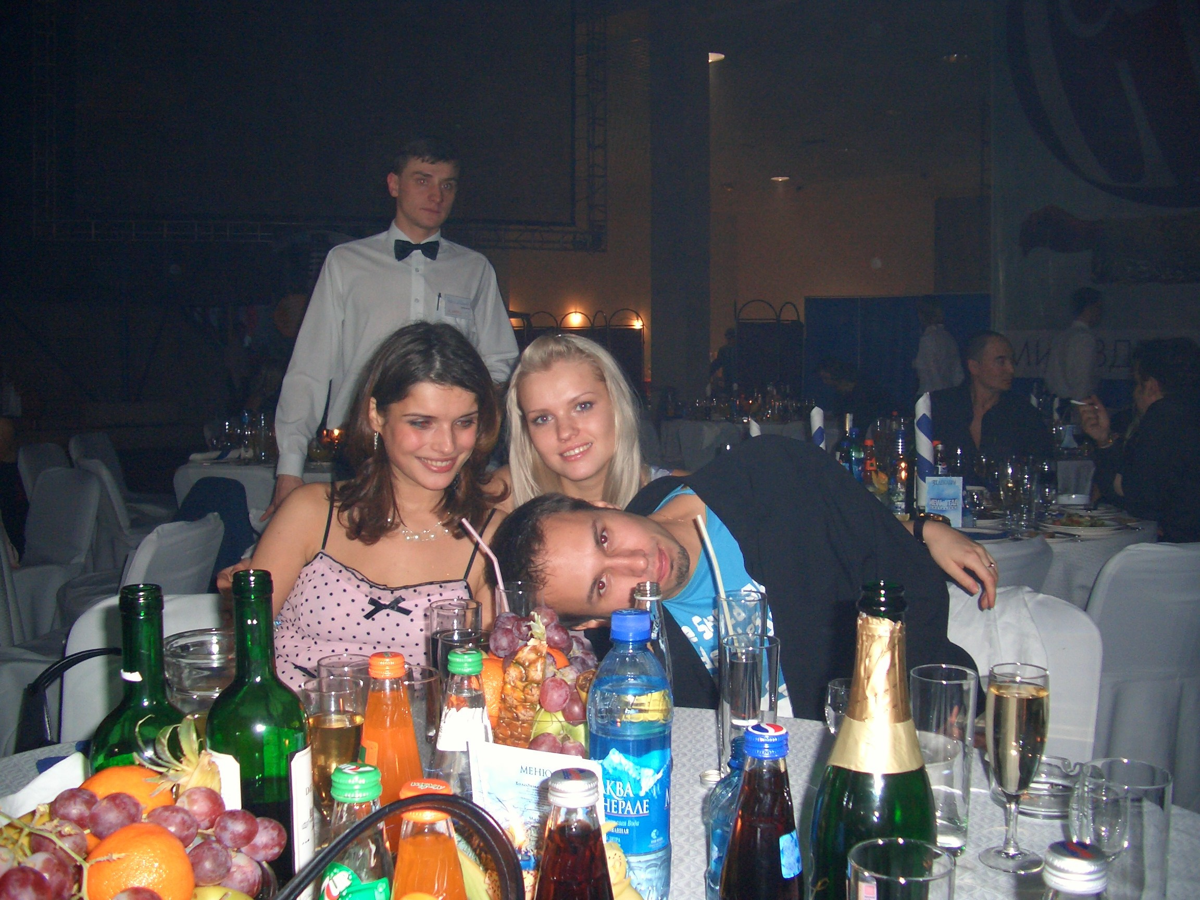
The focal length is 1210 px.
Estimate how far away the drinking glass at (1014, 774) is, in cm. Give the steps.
Opposite edges: (1019, 662), (1010, 872)
Physical size ≈ 18.7 cm
Apparent size = √((1019 − 1010)² + (872 − 662)²) = 210 px
Distance = focal length × physical size / apparent size = 1210 × 18.7 / 210 = 107.7 cm
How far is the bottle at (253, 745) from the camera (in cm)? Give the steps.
Opposite edges: (256, 569), (282, 882)
Physical size ≈ 22.7 cm
Apparent size = √((282 − 256)² + (882 − 569)²) = 314 px
Distance = focal length × physical size / apparent size = 1210 × 22.7 / 314 = 87.5 cm
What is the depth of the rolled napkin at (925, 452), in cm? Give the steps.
Opposite edges: (925, 393), (924, 512)
Physical size ≈ 34.3 cm
Apparent size = √((925 − 924)² + (512 − 393)²) = 119 px
Distance = focal length × physical size / apparent size = 1210 × 34.3 / 119 = 348.8 cm
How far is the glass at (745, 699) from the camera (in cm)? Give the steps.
Opposite edges: (727, 636), (727, 765)
Physical size ≈ 12.9 cm
Apparent size = 765 − 636 = 129 px
Distance = focal length × physical size / apparent size = 1210 × 12.9 / 129 = 121.0 cm
